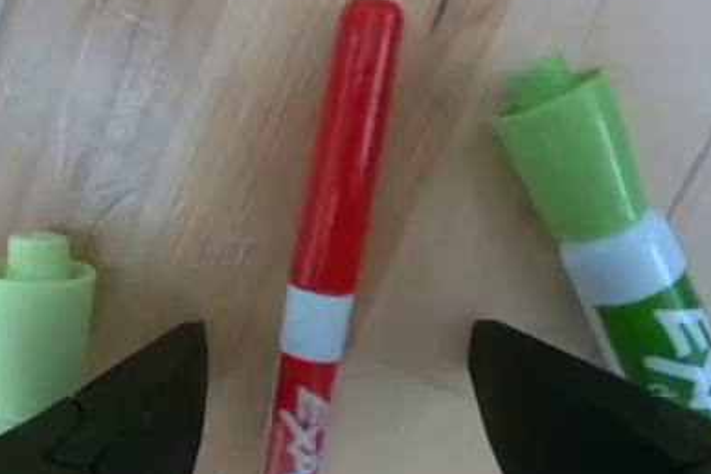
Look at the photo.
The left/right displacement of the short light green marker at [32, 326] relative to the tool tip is 49 millimetres left.
